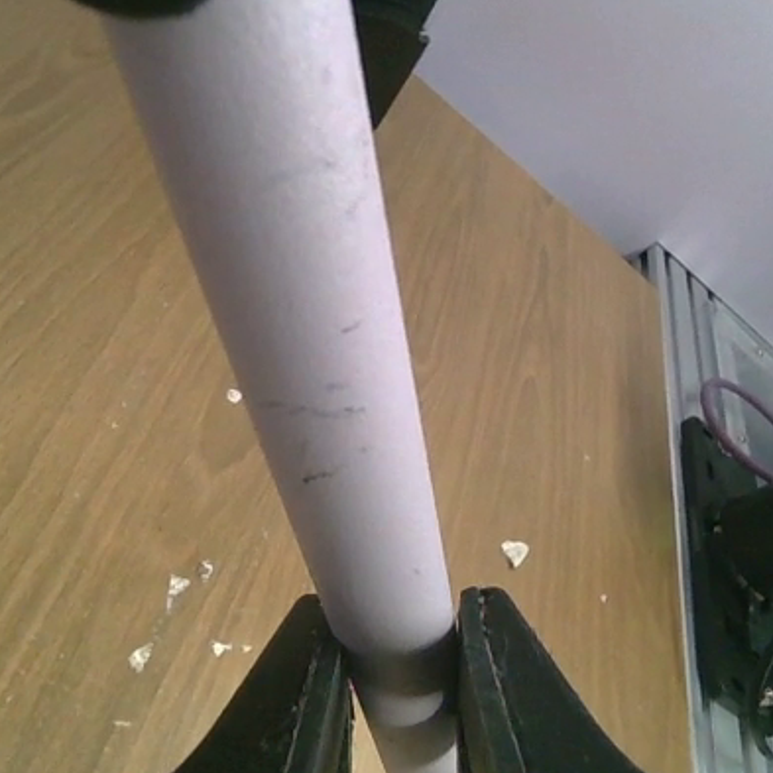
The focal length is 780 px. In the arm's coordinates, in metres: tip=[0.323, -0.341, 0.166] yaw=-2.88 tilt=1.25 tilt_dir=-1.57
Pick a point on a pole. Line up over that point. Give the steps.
Pole: pixel (248, 83)
Where the gripper would land: (406, 638)
Offset right in the picture ≈ -0.050 m
Offset up in the picture ≈ 0.001 m
Picture right, in the arm's axes = (cos(yaw), sin(yaw)) = (cos(-2.88), sin(-2.88)) = (-0.966, -0.259)
Picture up, in the arm's axes = (-sin(yaw), cos(yaw)) = (0.259, -0.966)
Move = offset right × picture right + offset up × picture up = -0.050 × (-0.966, -0.259) + 0.001 × (0.259, -0.966) = (0.049, 0.012) m
Goal = tip + move = (0.323, -0.341) + (0.049, 0.012) = (0.372, -0.329) m
Distance to move = √(0.049² + 0.012²) = 0.050 m
Lined up to begin with (within 0.02 m)? 0.050 ≥ 0.02, so no
